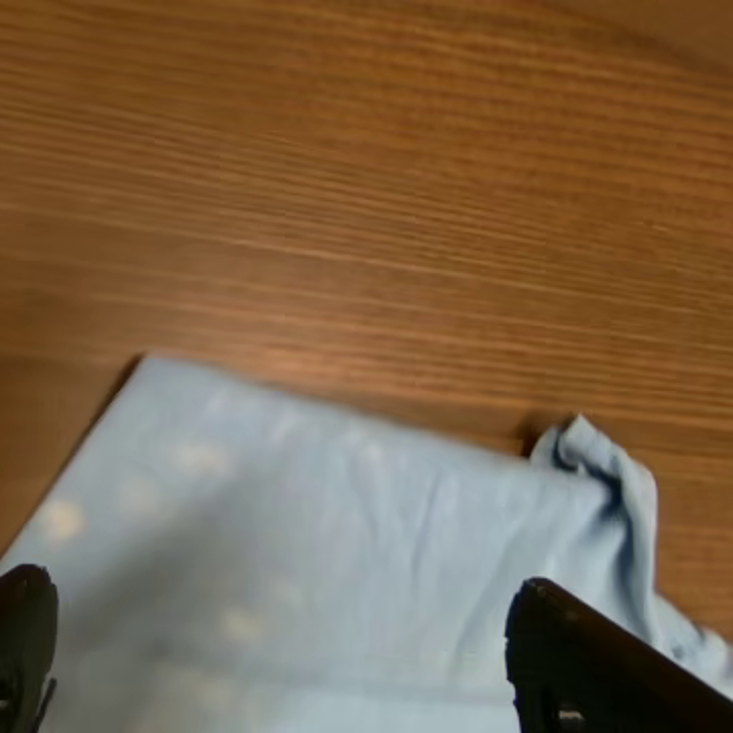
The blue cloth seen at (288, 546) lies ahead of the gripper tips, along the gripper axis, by 8 cm.
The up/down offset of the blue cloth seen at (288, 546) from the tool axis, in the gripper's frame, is 6 cm down.
